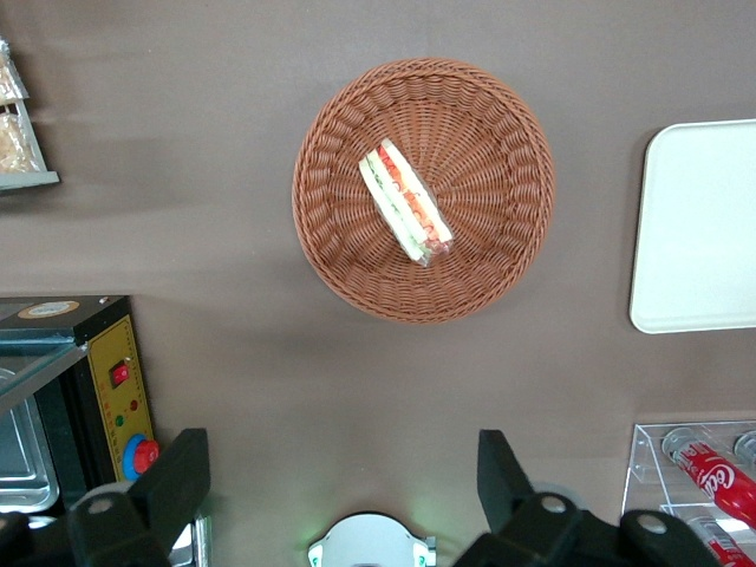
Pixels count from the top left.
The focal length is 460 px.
Since the red button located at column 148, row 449 won't move, the basket located at column 468, row 135 must go to the left in the image to meet it.
In image terms, the vertical direction the red button must move to reach the basket located at column 468, row 135 is up.
